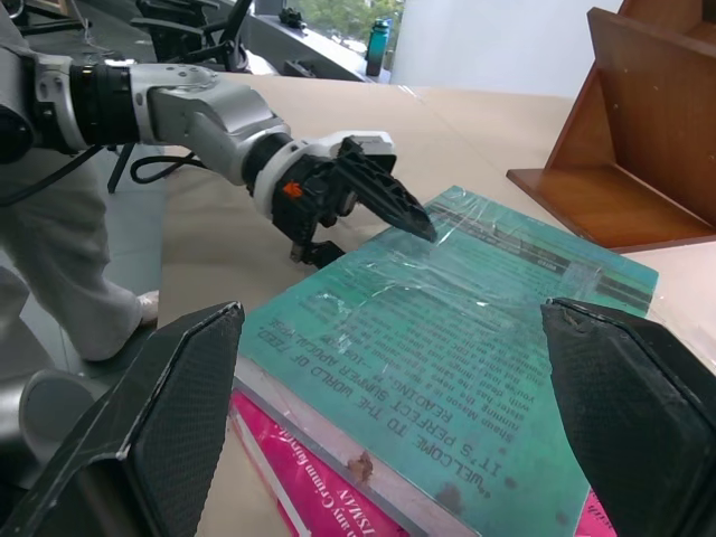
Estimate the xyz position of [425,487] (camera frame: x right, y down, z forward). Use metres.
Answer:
(0.027, 0.081, 0.162)

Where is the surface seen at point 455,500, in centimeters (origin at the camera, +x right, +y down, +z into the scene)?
(3.8, 8.4, 15.8)

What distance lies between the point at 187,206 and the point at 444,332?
22.7cm

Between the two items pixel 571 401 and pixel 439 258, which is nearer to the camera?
pixel 571 401

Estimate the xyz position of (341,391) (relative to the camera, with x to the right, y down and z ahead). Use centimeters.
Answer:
(-0.4, 5.3, 18.9)

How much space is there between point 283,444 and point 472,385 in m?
0.09

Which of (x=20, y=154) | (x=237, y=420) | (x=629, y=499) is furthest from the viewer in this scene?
(x=20, y=154)

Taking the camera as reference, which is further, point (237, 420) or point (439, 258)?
point (439, 258)

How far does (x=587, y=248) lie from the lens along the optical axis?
31.4 centimetres

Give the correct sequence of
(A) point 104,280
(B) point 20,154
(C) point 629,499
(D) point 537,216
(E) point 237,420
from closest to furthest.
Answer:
(C) point 629,499 → (E) point 237,420 → (B) point 20,154 → (D) point 537,216 → (A) point 104,280

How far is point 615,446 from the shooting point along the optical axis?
72mm

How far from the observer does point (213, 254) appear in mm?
304

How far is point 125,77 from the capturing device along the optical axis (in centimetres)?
29.1

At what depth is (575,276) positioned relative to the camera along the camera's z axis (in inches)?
11.23

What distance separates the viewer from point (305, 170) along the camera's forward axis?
0.28 m

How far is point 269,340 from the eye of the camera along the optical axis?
0.20 m

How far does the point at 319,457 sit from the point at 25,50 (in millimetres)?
299

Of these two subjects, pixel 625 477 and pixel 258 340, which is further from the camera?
pixel 258 340

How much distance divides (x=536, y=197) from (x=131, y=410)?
473mm

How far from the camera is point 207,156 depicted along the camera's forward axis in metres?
0.30

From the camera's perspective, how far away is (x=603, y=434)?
0.07 metres

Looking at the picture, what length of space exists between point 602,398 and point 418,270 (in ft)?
0.63
